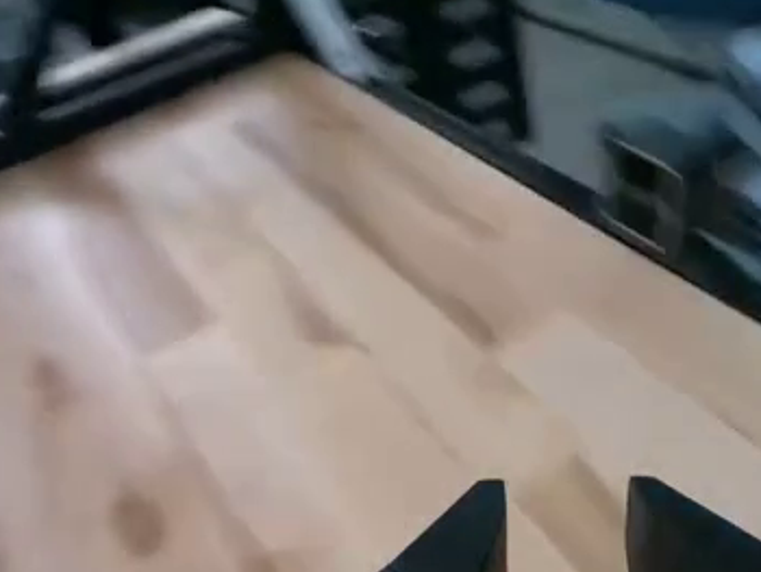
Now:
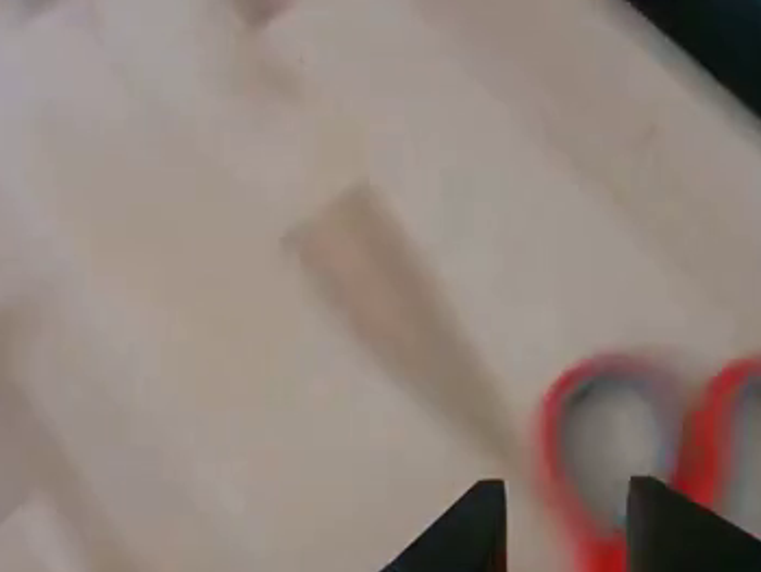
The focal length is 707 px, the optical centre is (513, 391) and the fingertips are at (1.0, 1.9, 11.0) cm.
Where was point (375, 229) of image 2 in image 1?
[586, 480]
